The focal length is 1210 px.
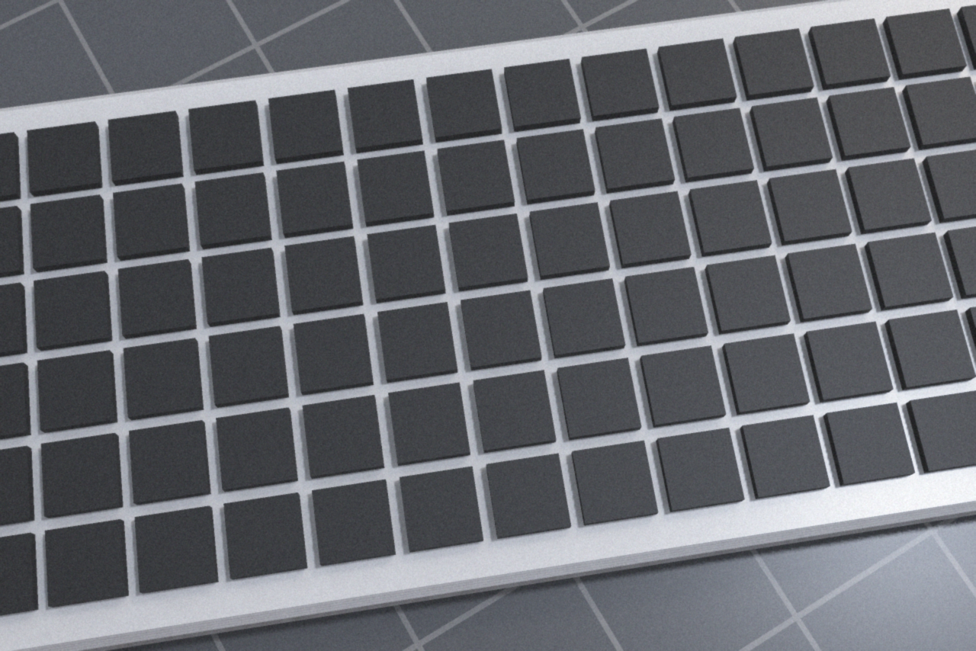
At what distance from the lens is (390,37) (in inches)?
12.28

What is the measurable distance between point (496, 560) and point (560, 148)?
9.7 cm

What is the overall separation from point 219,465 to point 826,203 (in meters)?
0.151

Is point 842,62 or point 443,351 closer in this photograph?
point 443,351

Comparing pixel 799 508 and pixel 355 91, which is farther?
pixel 355 91

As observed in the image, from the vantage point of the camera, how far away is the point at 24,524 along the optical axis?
0.852 feet

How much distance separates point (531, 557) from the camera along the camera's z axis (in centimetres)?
25.9

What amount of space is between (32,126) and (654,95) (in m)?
0.149

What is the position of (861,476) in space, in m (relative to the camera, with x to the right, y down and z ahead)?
(0.081, 0.033, 0.262)

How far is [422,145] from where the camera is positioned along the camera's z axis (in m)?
0.287

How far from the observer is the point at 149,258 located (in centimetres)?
27.8

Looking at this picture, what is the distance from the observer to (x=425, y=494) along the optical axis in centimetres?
25.9

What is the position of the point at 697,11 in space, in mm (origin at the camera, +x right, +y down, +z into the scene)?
(55, -82, 315)

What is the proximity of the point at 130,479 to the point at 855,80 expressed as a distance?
19.3 cm

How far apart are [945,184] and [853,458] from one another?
71mm

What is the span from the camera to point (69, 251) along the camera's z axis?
0.903ft

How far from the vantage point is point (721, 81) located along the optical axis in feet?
0.951

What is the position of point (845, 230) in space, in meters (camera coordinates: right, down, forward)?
(0.083, -0.022, 0.279)

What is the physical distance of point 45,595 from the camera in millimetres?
255

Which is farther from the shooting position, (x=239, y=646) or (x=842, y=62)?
(x=842, y=62)

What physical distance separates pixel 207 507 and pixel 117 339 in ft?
0.148
